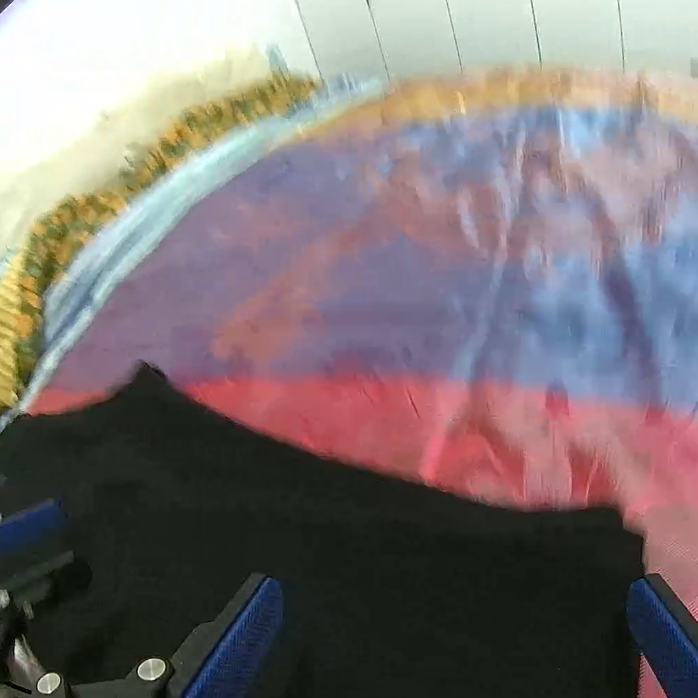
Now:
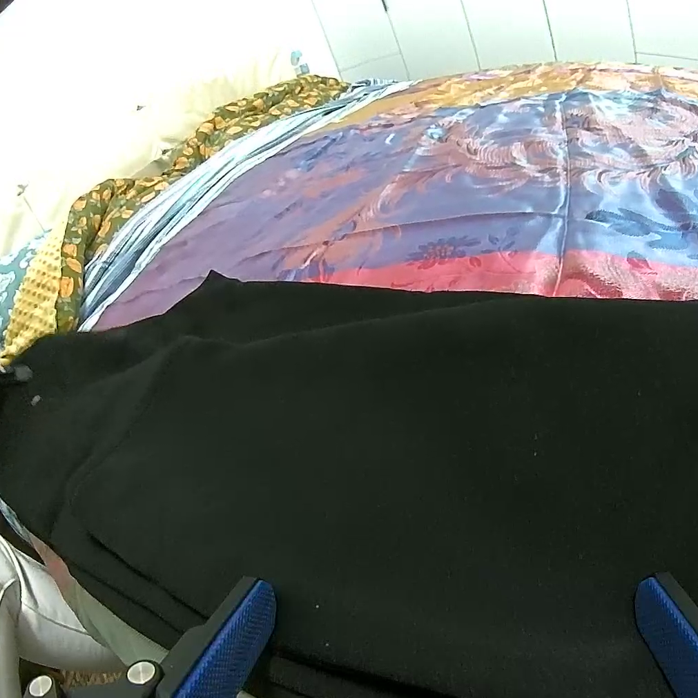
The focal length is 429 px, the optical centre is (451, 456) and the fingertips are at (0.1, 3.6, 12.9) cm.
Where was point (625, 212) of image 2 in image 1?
[561, 312]
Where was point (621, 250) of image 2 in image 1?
[542, 380]
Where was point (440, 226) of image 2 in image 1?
[360, 322]
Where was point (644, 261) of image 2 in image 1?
[565, 399]
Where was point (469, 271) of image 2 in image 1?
[372, 408]
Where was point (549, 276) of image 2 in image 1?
[454, 421]
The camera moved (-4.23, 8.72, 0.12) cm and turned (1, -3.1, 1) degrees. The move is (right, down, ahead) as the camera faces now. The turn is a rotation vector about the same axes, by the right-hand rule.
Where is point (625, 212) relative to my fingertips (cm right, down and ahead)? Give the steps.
Match in image 1: (561, 312)
Lens distortion: too large to triangulate
Depth by eye ≈ 24.9 cm
Right of the camera ≈ 12.3 cm
Down from the camera ≈ -17.2 cm
From the fingertips = (right, down, depth) - fingertips = (12.3, -17.2, 24.9) - (0.1, 3.6, 12.9) = (12.2, -20.8, 12.0) cm
Between the fingers? no
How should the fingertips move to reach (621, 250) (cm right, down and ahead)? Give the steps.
Match in image 1: (542, 380)
Lens distortion: too large to triangulate
Depth by eye ≈ 22.4 cm
Right of the camera ≈ 10.4 cm
Down from the camera ≈ -12.5 cm
From the fingertips = (right, down, depth) - fingertips = (10.4, -12.5, 22.4) - (0.1, 3.6, 12.9) = (10.3, -16.1, 9.5) cm
Between the fingers? no
